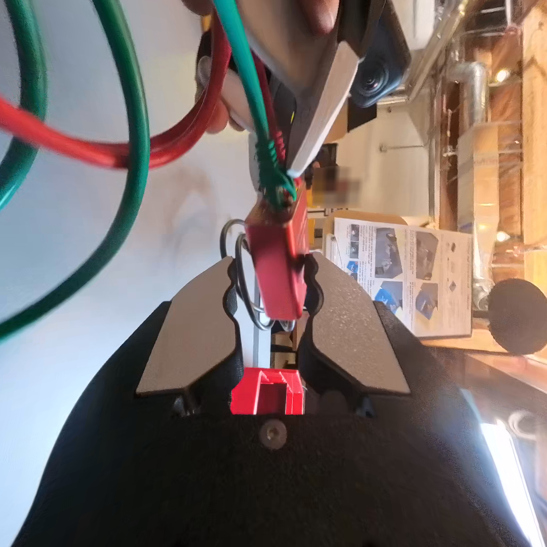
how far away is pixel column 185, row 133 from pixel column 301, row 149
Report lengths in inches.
around 1.9 in

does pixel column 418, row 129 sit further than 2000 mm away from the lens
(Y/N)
Y

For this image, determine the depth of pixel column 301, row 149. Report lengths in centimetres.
around 10.0 cm

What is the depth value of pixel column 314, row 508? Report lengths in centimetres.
around 4.0 cm

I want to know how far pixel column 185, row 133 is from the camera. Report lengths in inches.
around 3.6 in

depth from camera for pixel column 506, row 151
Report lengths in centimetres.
around 275.2 cm

